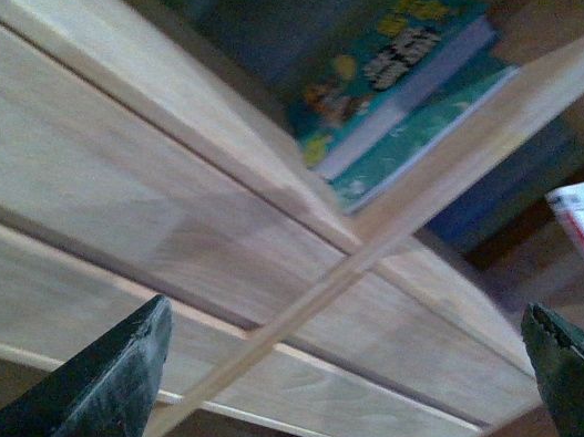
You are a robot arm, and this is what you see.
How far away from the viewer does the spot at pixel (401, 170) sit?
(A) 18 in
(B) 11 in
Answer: A
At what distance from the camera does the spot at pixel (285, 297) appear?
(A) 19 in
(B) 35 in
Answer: A
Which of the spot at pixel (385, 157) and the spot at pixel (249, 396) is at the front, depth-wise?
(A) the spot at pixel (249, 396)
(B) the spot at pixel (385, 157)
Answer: B
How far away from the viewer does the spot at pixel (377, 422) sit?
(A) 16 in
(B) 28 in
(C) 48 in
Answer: B
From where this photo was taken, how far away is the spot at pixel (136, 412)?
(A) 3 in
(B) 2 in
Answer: A
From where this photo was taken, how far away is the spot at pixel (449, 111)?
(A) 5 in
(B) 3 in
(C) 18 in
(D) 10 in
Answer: C
